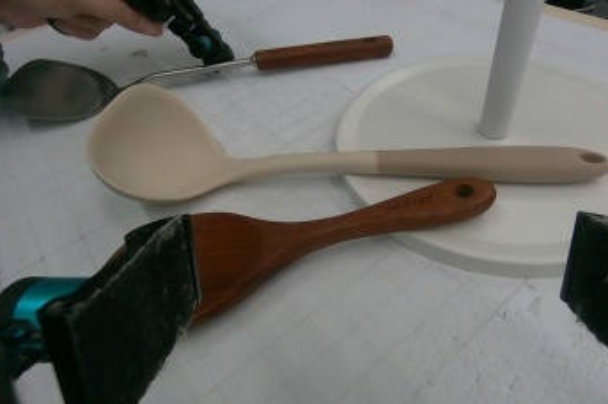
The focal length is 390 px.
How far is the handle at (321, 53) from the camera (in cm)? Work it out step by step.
True size ≈ 12.2 cm
Opposite edges: (256, 61), (392, 45)
Size in the image = √((392 − 256)² + (61 − 45)²) = 137 px
Distance from the camera = focal length × true size / size in the image = 390 × 12.2 / 137 = 34.7 cm
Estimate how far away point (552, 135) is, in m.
0.25
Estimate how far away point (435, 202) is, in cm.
19.7
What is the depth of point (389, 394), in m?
0.16
